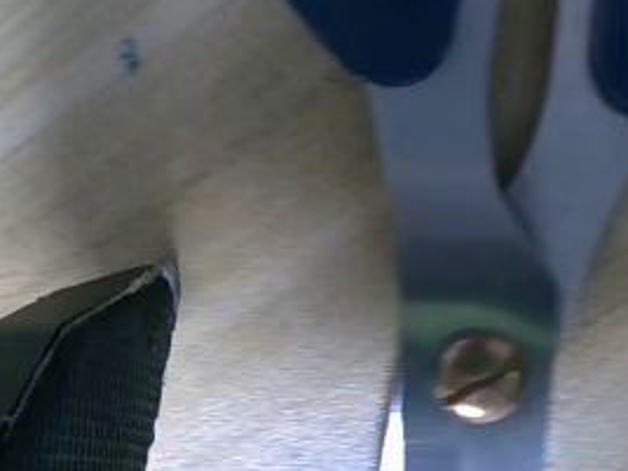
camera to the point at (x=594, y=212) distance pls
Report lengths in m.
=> 0.096 metres
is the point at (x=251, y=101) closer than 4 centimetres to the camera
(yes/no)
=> no
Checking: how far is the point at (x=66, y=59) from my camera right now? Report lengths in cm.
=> 9.9 centimetres
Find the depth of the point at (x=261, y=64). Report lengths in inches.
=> 3.8 inches
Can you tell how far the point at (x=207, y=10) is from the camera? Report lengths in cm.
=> 9.6 centimetres
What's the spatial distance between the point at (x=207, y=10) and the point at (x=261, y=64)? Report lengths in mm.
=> 8 millimetres
